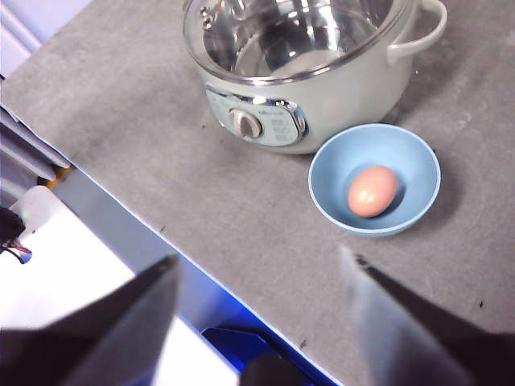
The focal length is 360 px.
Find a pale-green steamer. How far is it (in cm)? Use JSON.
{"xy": [346, 105], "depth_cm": 36.1}
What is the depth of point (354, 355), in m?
0.33
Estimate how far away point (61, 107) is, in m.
0.63
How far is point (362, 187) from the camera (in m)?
0.36
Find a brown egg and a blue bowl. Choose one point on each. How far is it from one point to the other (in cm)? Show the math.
Brown egg: at (372, 190), depth ≈ 35.7 cm
Blue bowl: at (410, 153), depth ≈ 36.7 cm
Difference in the image plane ≈ 5.6 cm
Depth difference = 36.7 - 35.7 = 1.0 cm
Distance = √(difference in the image plane² + depth difference²) = √(5.6² + 1.0²) = 5.7 cm
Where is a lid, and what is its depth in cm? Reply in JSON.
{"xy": [290, 33], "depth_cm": 49.8}
